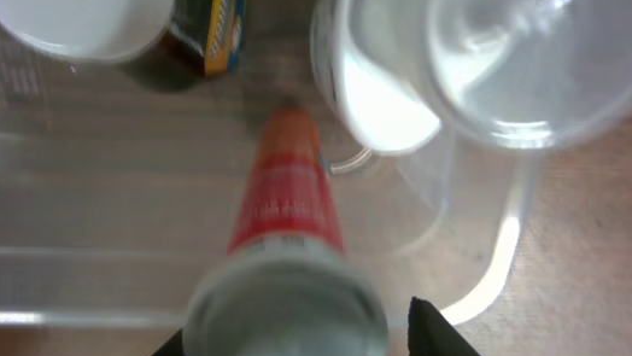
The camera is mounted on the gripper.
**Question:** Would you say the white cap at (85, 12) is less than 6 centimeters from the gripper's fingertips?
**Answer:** no

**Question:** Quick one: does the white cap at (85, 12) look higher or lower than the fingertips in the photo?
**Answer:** higher

